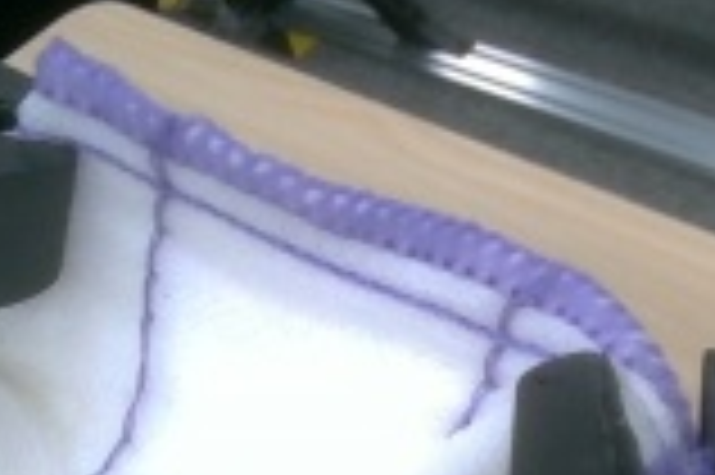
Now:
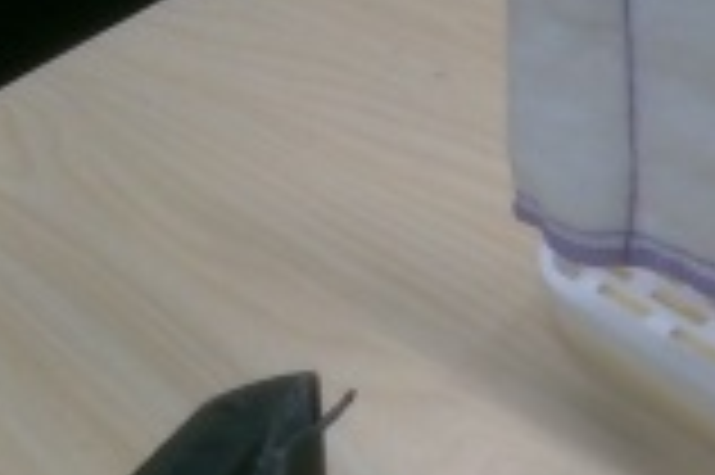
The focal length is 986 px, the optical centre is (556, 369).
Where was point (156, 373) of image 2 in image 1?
out of view
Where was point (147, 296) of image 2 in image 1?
out of view
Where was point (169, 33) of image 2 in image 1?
out of view
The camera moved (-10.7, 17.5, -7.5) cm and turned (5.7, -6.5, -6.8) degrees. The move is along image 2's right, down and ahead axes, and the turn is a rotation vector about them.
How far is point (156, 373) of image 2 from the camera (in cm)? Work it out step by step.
Match in image 1: out of view, so can't triangulate
Depth ~ 34.0 cm
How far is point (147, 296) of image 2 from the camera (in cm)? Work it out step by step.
Match in image 1: out of view, so can't triangulate
Depth ~ 36.6 cm
